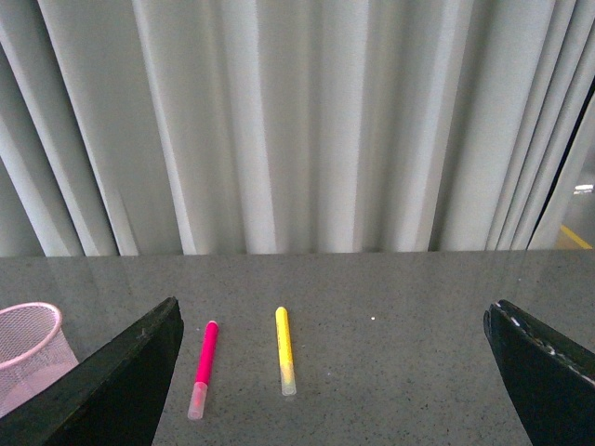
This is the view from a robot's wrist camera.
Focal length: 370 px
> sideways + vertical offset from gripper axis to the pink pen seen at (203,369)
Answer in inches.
left 4.7, then down 11.3
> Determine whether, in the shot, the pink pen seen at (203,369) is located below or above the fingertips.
below
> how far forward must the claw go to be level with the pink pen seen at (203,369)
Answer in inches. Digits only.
8.3
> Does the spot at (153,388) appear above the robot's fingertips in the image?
no
